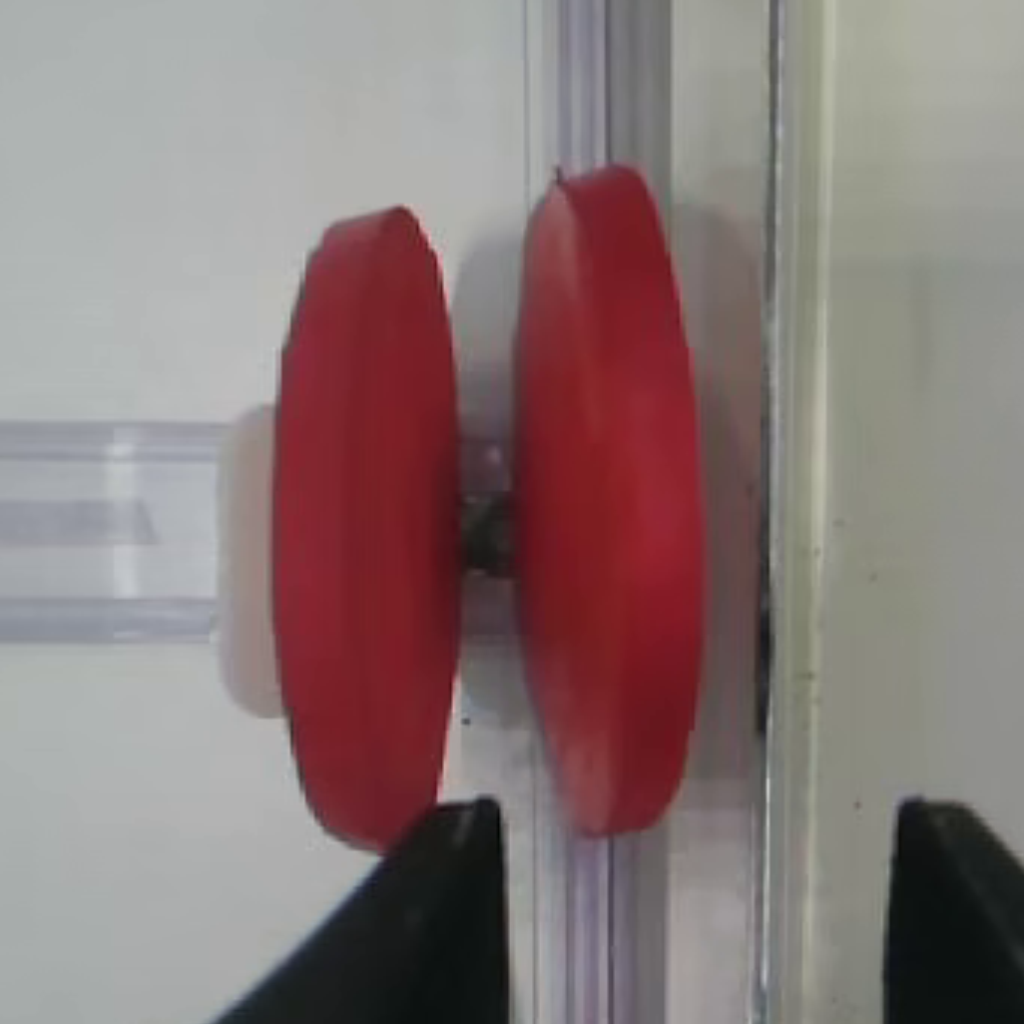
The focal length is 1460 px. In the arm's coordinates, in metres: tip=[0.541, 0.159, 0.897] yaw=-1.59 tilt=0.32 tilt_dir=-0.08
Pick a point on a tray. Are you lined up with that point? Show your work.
Tray: at (785, 770)
Going straight down, the gripper lands at: (689, 750)
Gap right in the picture ≈ 0.017 m
Gap up in the picture ≈ -0.018 m
Picture right, in the arm's axes = (cos(yaw), sin(yaw)) = (cos(-1.59), sin(-1.59)) = (-0.019, -1.000)
Picture up, in the arm's axes = (-sin(yaw), cos(yaw)) = (1.000, -0.019)
Move = gap right * picture right + gap up * picture up = 0.017 * (-0.019, -1.000) + (-0.018) * (1.000, -0.019) = (-0.018, -0.017) m
New position = tip + move = (0.541, 0.159) + (-0.018, -0.017) = (0.523, 0.142) m
Distance to move = sqrt((-0.018)^2 + (-0.017)^2) = 0.025 m
Lined up (within 0.02 m)? 0.025 >= 0.02, so no
